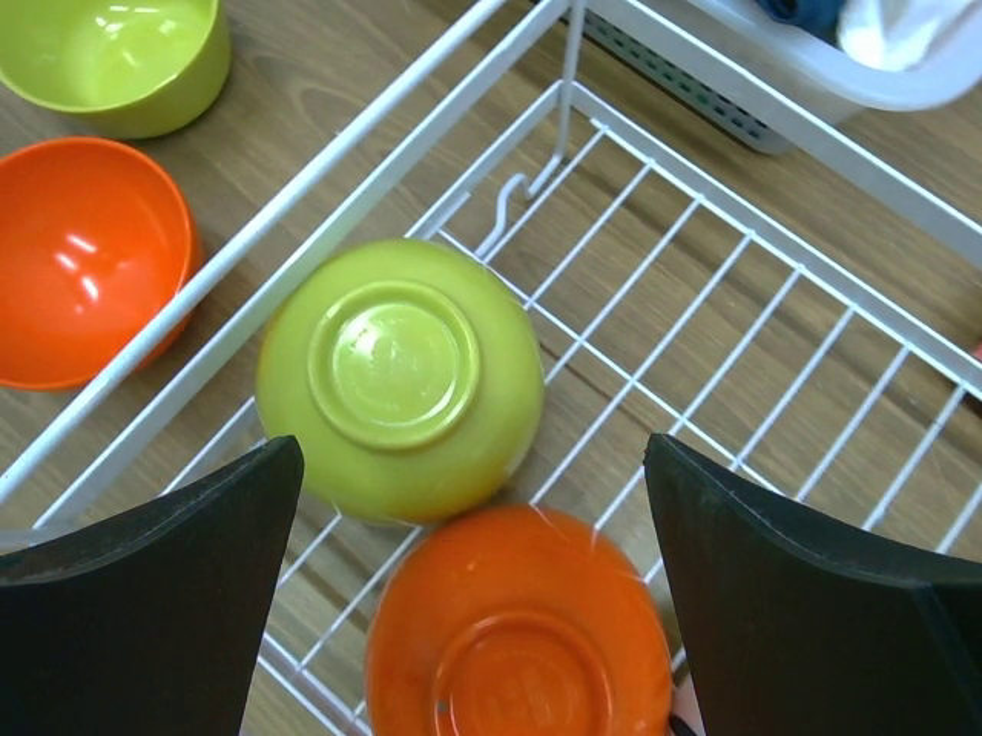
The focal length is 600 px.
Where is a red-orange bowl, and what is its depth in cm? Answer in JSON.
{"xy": [100, 246], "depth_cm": 28.2}
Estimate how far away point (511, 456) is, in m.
0.207
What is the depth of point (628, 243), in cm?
30.6
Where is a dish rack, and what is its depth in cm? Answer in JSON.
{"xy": [813, 307], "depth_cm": 29.7}
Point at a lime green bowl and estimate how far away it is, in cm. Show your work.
Position in the image: (401, 368)
Endpoints: (303, 285), (502, 484)
Span in pixels = sqrt((502 - 303)^2 + (484 - 285)^2) = 281 px
Physical span ≈ 9.4 cm
Depth = focal length * physical span / span in pixels = 600 * 9.4 / 281 = 20.1 cm
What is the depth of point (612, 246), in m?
0.306
